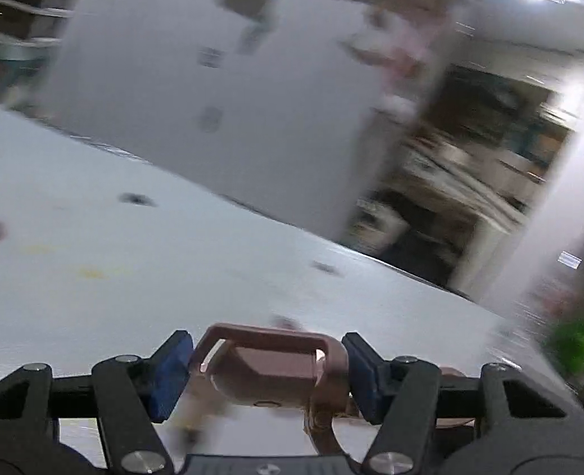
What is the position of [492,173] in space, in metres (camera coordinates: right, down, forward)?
(1.539, -0.485, 2.951)

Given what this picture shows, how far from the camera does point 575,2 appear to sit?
142.9 cm

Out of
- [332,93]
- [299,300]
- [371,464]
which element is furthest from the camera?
[332,93]

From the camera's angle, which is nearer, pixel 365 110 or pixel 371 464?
pixel 371 464

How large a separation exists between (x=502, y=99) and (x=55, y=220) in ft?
10.365

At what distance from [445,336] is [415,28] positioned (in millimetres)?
994

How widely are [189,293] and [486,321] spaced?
587 mm

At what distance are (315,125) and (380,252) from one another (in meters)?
0.459

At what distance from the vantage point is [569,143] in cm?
182.8

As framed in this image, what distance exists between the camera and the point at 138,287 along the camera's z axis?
1.077 ft

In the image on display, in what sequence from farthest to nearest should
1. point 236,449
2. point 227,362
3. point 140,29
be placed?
point 140,29
point 236,449
point 227,362

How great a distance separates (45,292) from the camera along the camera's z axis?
10.39 inches

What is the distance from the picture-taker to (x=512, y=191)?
2594mm

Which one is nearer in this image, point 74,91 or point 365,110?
point 74,91

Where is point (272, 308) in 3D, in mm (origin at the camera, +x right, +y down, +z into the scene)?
(-19, 69, 408)

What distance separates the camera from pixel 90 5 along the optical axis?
99.1 centimetres

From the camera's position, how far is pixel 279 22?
3.654 ft

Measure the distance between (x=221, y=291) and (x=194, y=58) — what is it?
3.156 feet

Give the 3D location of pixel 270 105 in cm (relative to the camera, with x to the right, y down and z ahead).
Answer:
(-6.3, -39.8, 122.6)

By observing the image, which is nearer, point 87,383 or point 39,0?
point 87,383

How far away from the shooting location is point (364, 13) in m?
1.122

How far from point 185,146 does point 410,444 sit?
125.2 cm

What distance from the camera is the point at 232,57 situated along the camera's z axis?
114.6cm
